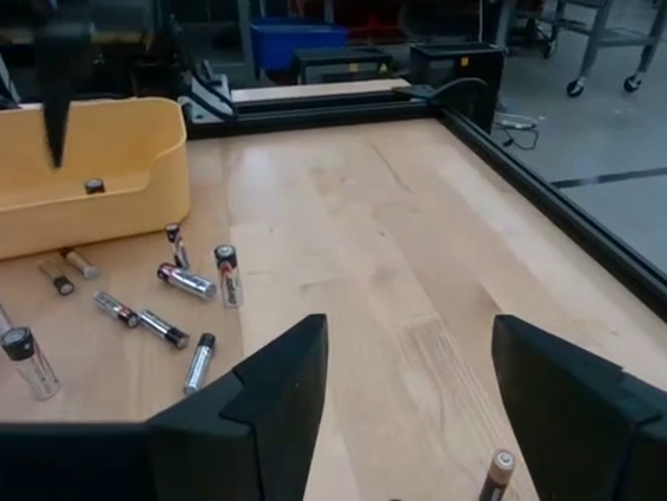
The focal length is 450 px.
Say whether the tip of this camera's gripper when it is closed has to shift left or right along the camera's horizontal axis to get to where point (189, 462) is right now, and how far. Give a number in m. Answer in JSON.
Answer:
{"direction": "left", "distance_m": 0.033}

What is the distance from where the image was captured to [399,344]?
1.028 feet

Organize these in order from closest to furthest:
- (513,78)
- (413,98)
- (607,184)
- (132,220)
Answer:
(132,220) < (413,98) < (607,184) < (513,78)

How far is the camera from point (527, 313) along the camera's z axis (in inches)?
13.15

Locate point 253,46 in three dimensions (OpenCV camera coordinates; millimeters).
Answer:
(-438, -1131, 2542)

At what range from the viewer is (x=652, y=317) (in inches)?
12.89

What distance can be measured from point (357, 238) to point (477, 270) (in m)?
0.111

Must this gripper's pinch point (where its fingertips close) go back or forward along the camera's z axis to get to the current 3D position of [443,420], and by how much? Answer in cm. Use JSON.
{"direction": "forward", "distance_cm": 15.6}

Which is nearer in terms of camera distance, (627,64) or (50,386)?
(50,386)

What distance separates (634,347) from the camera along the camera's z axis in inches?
11.95

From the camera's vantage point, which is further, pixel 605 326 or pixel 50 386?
pixel 605 326

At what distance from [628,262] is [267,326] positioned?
0.298 metres

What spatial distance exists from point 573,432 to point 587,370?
0.010 meters

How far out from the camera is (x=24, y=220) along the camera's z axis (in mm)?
364

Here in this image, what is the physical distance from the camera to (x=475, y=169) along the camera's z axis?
20.81 inches

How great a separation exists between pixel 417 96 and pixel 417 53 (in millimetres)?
1729

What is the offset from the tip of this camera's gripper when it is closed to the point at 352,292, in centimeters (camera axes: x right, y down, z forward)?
(-0.4, 1.4, 25.0)

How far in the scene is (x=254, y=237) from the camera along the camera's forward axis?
41.9cm

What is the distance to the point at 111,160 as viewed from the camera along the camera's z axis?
47.6 cm

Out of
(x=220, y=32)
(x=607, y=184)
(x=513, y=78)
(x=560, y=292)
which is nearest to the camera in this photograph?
(x=560, y=292)

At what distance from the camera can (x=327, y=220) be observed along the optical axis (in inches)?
17.39

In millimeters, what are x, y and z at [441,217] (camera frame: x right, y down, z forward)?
(108, -33, 443)

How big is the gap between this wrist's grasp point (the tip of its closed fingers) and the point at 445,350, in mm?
214

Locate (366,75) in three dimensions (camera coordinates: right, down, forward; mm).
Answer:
(159, -826, 2127)

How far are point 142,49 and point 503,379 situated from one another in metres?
0.555

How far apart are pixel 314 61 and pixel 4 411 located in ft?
6.493

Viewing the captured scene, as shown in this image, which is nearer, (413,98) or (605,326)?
(605,326)
